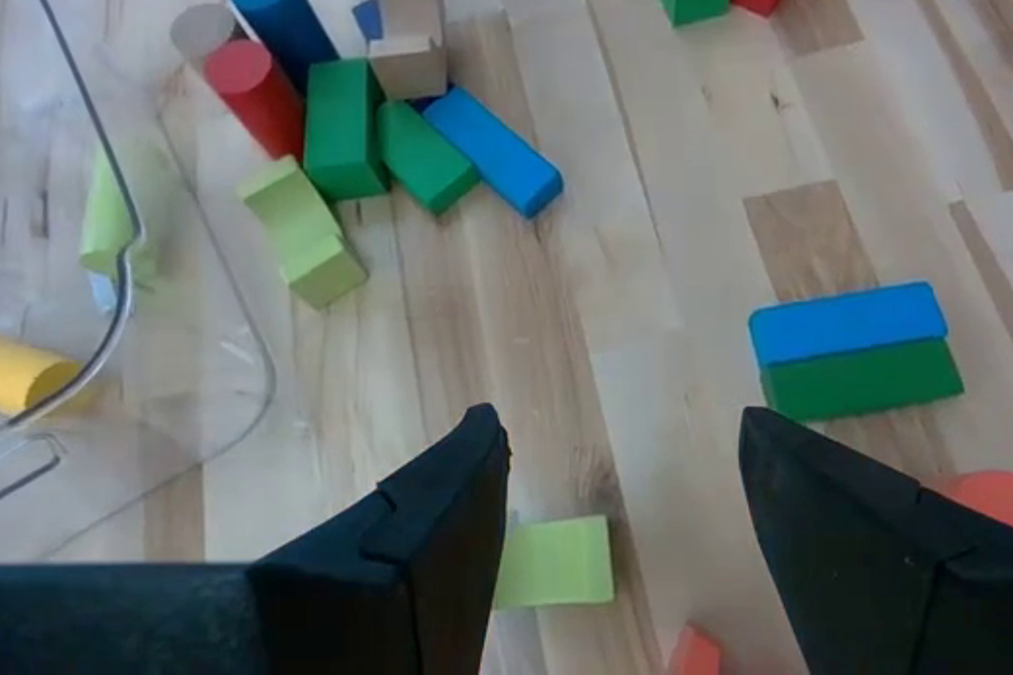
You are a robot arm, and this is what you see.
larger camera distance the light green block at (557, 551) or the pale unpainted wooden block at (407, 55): The pale unpainted wooden block
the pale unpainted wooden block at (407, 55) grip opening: 0.034 m
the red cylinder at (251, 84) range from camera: 0.267 m
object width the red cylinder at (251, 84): 0.027 m
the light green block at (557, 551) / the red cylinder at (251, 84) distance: 0.231 m
